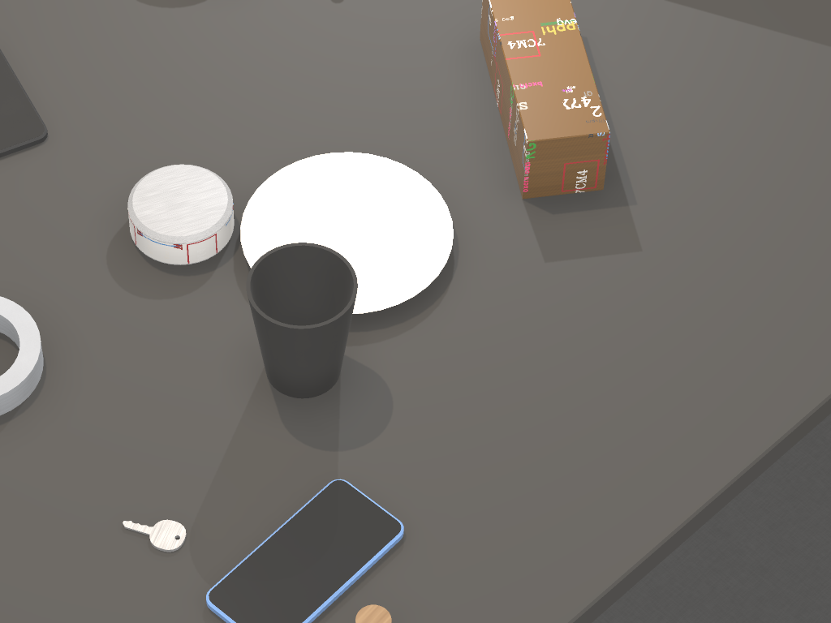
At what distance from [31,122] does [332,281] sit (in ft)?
1.137

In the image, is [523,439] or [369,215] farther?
[369,215]

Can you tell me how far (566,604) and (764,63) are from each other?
589 millimetres

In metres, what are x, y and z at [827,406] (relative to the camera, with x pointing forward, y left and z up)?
(2.005, -0.324, -0.075)

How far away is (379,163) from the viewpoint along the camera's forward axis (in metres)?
2.118

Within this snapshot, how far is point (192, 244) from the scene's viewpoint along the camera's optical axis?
204.2 cm

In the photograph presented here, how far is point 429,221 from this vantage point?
2.084 m

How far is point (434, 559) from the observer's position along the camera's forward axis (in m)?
1.893

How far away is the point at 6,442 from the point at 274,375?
21.1 cm

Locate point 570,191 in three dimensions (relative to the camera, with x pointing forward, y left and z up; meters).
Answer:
(2.120, -0.128, 0.099)

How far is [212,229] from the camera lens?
2045mm

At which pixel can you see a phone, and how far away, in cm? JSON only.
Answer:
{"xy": [307, 560], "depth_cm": 188.0}

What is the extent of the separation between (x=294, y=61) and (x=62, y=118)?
0.679 feet

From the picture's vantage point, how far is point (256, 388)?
6.522ft

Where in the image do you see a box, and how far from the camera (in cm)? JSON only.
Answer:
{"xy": [545, 96], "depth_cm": 209.4}

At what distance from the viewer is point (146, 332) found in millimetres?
2020

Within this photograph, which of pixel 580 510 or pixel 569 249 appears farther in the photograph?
pixel 569 249

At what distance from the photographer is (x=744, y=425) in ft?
6.488
